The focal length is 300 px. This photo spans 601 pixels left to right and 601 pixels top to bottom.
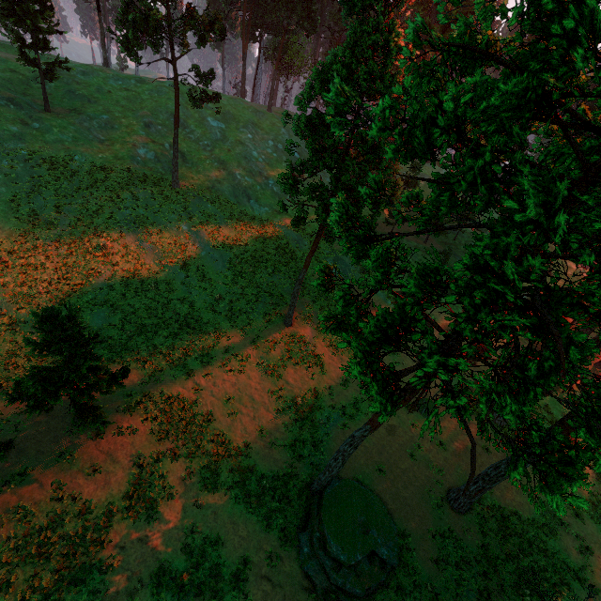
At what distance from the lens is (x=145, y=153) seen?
117 ft

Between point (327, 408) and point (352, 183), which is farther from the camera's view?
point (327, 408)

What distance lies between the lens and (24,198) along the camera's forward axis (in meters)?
26.2

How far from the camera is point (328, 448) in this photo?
21047mm

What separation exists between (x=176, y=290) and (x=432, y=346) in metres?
25.1

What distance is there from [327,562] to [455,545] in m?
8.78

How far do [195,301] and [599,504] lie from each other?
118 ft

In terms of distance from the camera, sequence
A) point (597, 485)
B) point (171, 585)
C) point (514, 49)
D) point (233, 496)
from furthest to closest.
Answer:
point (597, 485) → point (233, 496) → point (171, 585) → point (514, 49)

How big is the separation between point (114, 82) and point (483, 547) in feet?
210

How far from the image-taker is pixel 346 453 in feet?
52.3

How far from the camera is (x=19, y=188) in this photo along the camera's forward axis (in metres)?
26.5

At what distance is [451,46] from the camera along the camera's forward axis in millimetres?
6098

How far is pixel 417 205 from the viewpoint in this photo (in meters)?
9.35

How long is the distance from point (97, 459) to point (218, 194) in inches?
1188

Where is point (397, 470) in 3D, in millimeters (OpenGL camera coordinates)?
(6792, -11911, -21000)

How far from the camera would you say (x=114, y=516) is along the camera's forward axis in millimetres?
14875

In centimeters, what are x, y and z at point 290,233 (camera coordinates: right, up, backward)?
(-123, 836, -3741)

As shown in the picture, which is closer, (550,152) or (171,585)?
(550,152)

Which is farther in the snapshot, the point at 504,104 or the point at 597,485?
the point at 597,485

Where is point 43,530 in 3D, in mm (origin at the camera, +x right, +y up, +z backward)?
(-11598, -10369, -13570)

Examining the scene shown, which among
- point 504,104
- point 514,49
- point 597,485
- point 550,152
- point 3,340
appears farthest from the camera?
point 597,485

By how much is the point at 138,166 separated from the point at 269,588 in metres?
38.9

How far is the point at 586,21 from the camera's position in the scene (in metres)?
4.16
